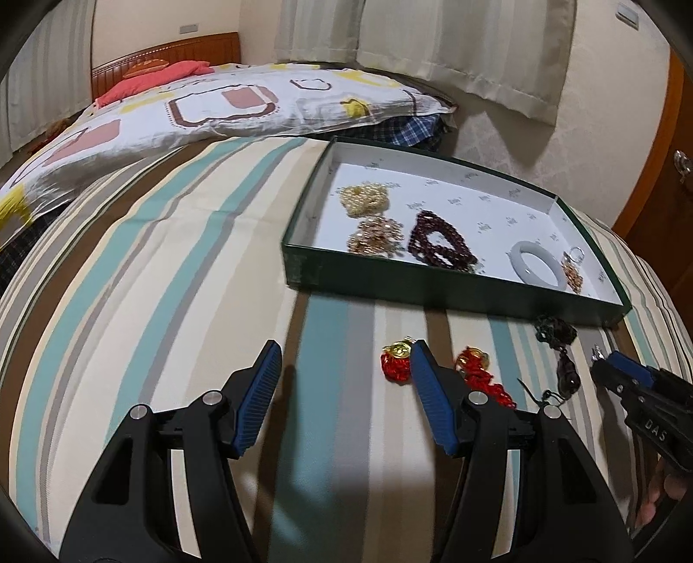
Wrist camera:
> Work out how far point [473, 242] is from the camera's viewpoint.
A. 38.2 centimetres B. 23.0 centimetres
B
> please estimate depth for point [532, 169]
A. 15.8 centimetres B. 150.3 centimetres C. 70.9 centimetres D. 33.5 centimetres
C
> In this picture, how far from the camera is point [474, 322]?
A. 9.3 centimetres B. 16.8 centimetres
B
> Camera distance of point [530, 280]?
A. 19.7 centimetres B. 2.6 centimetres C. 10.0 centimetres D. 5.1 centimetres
A
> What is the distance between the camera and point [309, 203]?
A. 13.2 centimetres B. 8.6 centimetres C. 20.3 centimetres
C
